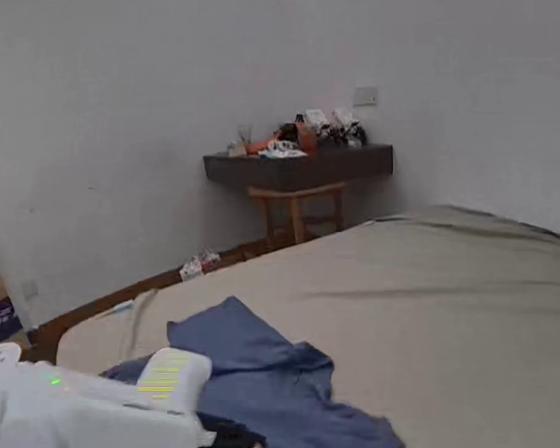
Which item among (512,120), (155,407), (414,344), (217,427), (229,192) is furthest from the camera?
(229,192)

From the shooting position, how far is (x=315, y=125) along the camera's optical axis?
1579 millimetres

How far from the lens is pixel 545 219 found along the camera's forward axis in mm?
1036

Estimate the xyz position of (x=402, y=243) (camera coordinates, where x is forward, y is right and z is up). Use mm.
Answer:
(1022, 366, -50)

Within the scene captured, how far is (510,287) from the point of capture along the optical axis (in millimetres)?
691

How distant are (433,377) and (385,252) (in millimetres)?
536

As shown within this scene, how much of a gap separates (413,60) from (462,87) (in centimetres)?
28.1

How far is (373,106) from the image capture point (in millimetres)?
1682

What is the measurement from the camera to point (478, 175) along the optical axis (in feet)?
4.155

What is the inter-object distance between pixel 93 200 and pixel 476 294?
6.446ft

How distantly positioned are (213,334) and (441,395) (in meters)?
0.447

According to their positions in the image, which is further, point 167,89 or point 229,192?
point 229,192

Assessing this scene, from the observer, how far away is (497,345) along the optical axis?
19.95 inches

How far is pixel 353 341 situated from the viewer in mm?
588

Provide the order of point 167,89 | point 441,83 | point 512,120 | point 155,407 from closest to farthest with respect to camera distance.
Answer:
point 155,407
point 512,120
point 441,83
point 167,89

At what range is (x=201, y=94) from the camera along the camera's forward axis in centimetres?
206.1

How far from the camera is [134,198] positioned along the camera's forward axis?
2.010m

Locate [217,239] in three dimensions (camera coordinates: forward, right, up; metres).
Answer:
(2.247, -0.396, -0.089)

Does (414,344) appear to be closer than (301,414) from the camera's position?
No

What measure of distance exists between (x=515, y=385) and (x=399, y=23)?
1564mm

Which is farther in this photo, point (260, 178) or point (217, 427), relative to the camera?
point (260, 178)

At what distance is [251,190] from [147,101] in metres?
0.944

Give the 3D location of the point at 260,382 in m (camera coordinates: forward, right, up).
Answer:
(0.518, -0.038, -0.247)
